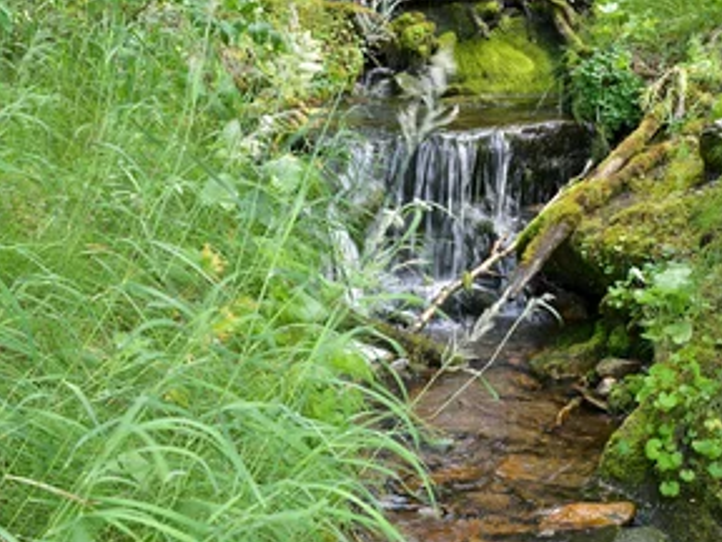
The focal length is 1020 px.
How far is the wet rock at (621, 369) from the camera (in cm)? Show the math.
Edge pixels: (594, 368), (642, 367)
True span ≈ 26.4 cm
Span in pixels = √((642 − 594)² + (368 − 367)²) = 48 px
Distance = focal length × true span / span in pixels = 1020 × 26.4 / 48 = 561.0 cm
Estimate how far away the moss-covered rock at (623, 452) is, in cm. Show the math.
Edge pixels: (635, 408), (635, 486)
True span ≈ 35.9 cm
Span in pixels = 486 − 408 = 78 px
Distance = focal length × true span / span in pixels = 1020 × 35.9 / 78 = 469.5 cm
